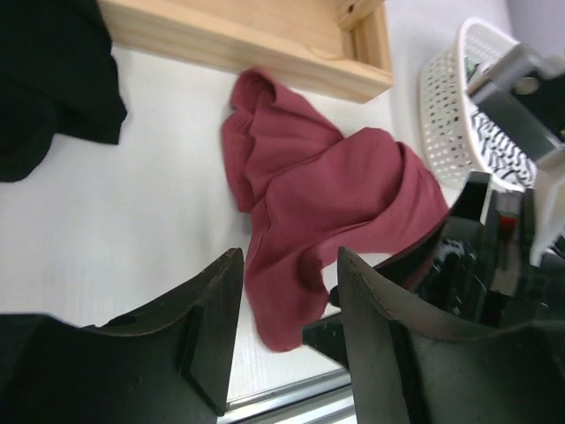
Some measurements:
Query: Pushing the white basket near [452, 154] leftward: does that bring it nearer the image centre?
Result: Yes.
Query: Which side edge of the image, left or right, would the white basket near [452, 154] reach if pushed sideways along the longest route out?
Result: Left.
